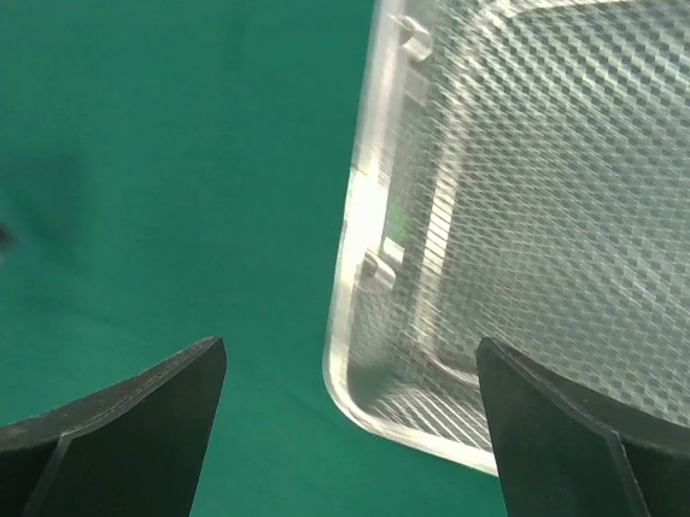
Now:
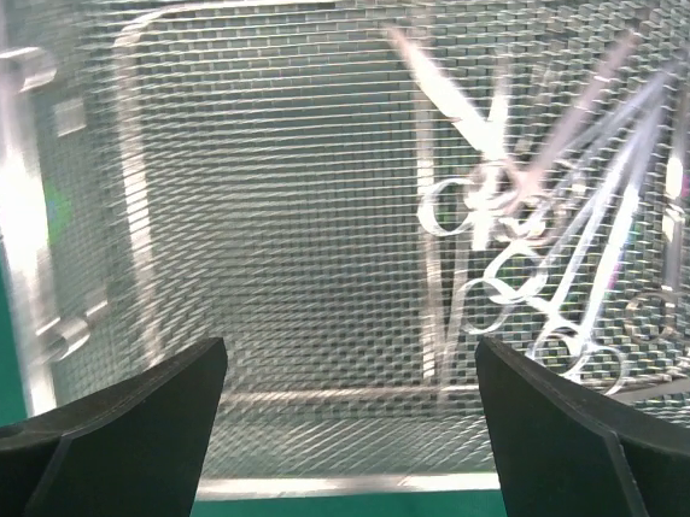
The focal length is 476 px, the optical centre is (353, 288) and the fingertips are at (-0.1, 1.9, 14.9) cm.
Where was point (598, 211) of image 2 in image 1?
out of view
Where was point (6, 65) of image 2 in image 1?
[398, 29]
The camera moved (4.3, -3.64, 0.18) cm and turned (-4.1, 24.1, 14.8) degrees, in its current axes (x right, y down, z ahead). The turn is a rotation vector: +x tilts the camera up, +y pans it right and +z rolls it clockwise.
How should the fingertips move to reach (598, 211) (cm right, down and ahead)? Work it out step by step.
Match in image 1: out of view, so can't triangulate
Depth by eye ≈ 24.7 cm
Right of the camera ≈ 12.9 cm
Down from the camera ≈ -4.0 cm
Offset = (right, down, depth) - fingertips = (12.9, -4.0, 24.7) - (-0.1, 1.9, 14.9) = (13.0, -5.9, 9.8) cm
Between the fingers? no
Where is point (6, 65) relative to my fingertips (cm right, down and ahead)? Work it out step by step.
Match in image 1: (398, 29)
Lens distortion: small
Corrected for the turn = (398, 29) rotated by (4.1, -24.1, -14.8) degrees = (107, -17)
Shift in x = 107 - 6 = 101 px
Pixels from centre = 107 - 353 = -246 px
Depth = (focal length × move right - pixels from centre × move ahead) / shift = (476 × 4.3 - (-246) × 0.18) / 101 = (2046.8 - (-44.28)) / 101 = 2091.08 / 101 = 20.7 cm
Right of the camera ≈ -15.3 cm
Down from the camera ≈ -9.9 cm
Offset = (right, down, depth) - fingertips = (-15.3, -9.9, 20.7) - (-0.1, 1.9, 14.9) = (-15.2, -11.8, 5.8) cm
Between the fingers? no
